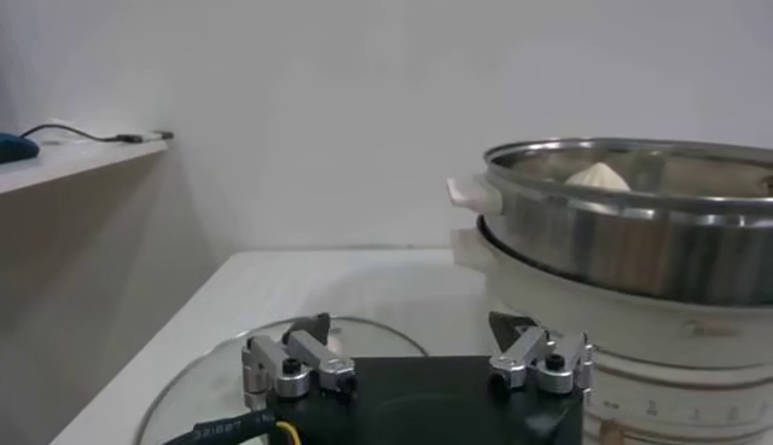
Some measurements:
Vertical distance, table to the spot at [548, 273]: 5.9 inches
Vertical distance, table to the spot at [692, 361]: 4.0 inches
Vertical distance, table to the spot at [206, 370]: 0.0 inches
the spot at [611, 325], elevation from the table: 4.8 inches
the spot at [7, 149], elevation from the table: 8.9 inches
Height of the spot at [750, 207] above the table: 8.7 inches
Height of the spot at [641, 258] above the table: 7.1 inches
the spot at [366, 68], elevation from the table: 12.2 inches
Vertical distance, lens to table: 11.8 inches
